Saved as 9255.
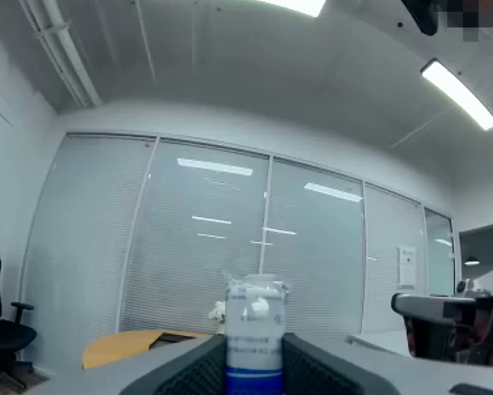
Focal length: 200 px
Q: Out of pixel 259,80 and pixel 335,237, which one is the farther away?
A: pixel 259,80
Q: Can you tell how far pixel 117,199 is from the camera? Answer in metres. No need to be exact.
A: ~1.6 meters
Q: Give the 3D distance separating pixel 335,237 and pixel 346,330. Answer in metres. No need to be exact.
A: ~0.9 meters
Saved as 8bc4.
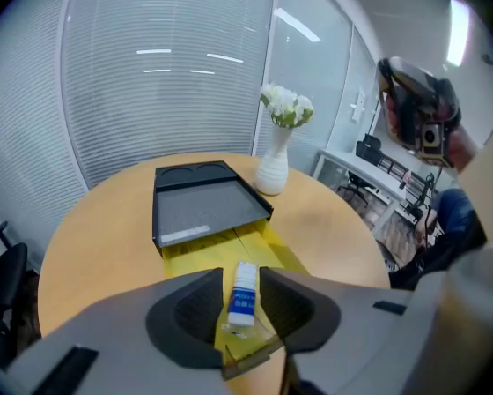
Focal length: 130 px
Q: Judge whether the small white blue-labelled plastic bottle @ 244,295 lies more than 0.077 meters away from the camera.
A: yes
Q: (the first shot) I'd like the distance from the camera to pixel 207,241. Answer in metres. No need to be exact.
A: ~1.6 meters
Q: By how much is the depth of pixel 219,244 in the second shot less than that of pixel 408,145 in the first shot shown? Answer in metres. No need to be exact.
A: 2.4 meters
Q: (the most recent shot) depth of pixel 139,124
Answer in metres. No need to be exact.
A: ~0.5 meters
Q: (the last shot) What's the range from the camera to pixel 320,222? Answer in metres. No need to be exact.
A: ~0.4 meters
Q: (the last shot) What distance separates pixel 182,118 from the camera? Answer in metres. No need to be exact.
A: ~0.6 meters
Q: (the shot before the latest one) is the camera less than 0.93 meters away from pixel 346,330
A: no
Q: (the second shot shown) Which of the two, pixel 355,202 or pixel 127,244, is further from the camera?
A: pixel 355,202
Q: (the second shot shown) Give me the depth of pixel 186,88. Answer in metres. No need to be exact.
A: ~0.5 meters
